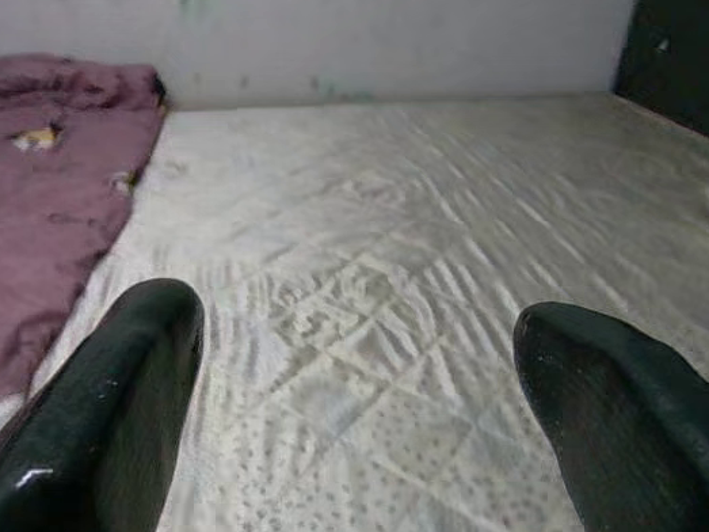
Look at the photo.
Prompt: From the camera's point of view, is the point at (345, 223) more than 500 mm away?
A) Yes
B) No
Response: A) Yes

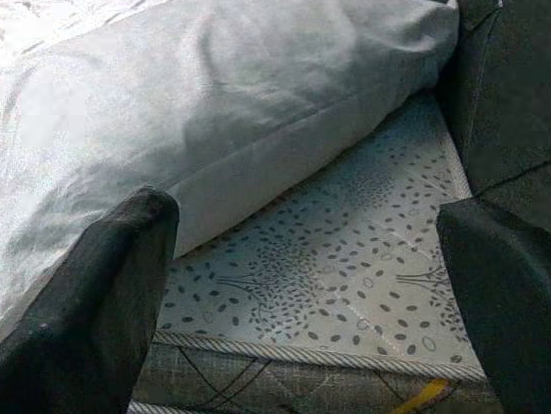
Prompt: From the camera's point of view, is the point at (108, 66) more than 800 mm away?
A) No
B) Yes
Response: A) No

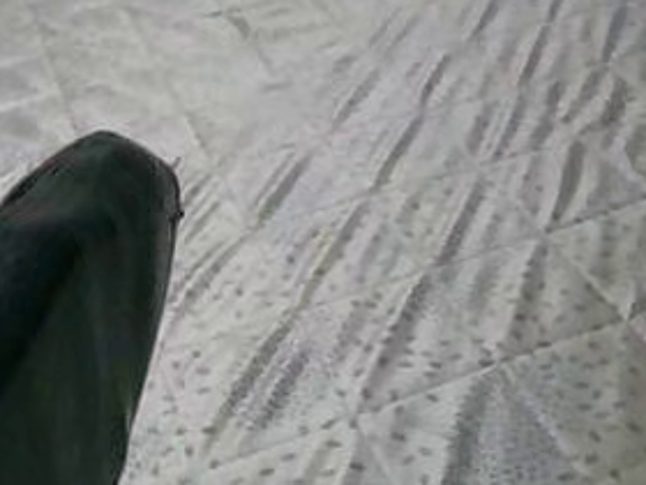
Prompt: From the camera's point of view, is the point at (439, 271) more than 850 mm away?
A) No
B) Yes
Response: A) No

